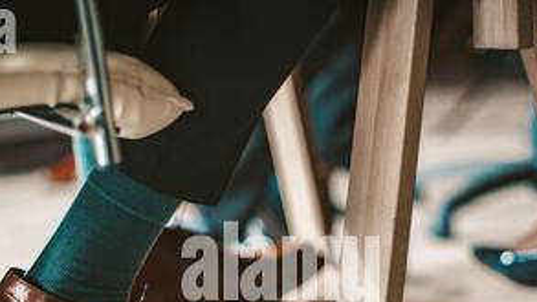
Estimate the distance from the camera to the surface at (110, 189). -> 117.8 centimeters
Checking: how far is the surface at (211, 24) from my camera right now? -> 117.1 centimeters
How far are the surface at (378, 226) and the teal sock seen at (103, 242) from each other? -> 21.9 centimeters
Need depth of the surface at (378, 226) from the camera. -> 122.9 centimeters
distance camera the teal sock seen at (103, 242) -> 118.9 centimeters
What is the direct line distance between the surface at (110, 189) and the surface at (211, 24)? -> 14.7 centimeters
